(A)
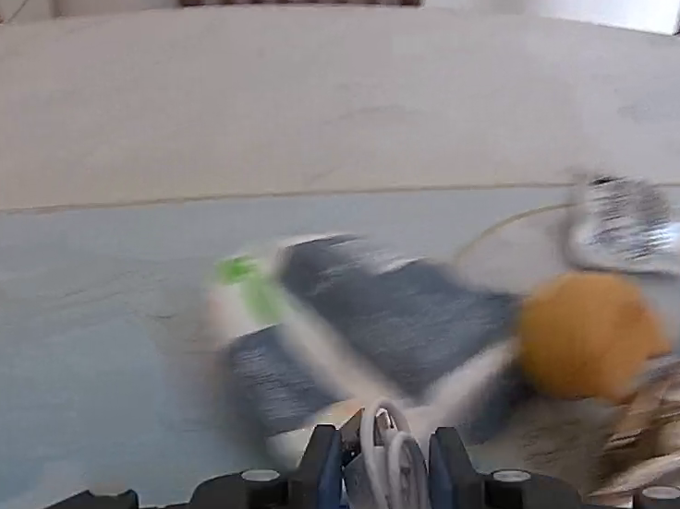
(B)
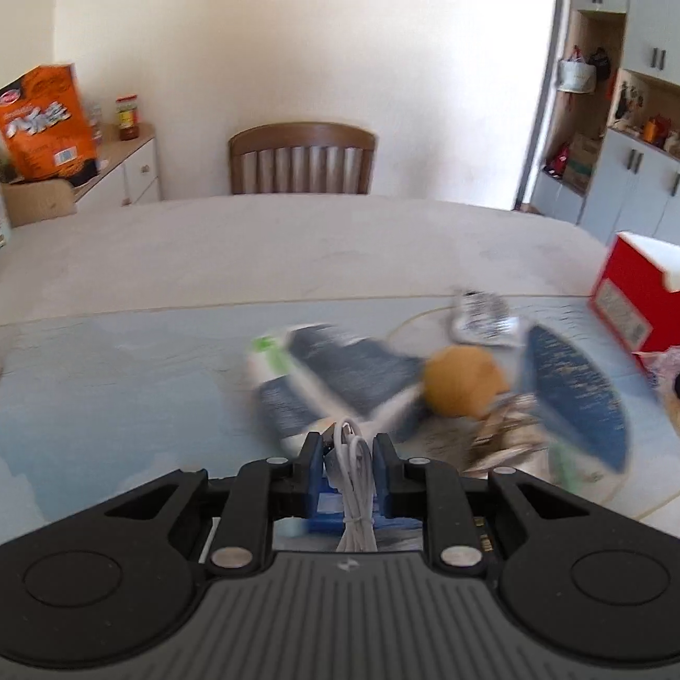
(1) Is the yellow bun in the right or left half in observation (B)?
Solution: right
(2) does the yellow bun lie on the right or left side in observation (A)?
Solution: right
